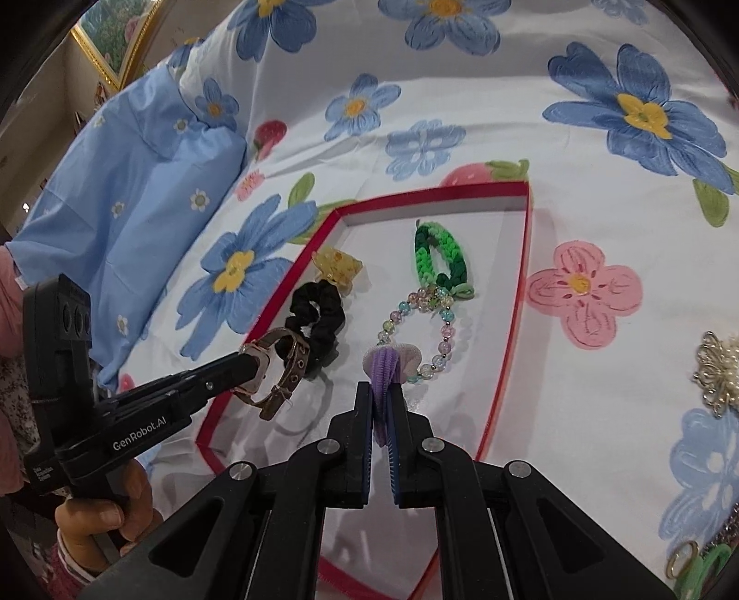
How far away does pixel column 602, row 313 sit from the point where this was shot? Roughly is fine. About 13 centimetres
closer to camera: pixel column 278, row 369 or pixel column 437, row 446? Pixel column 437, row 446
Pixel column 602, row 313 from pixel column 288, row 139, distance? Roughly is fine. About 57 centimetres
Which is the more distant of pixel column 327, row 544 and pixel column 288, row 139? Pixel column 288, row 139
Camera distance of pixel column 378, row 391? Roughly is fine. About 12 centimetres
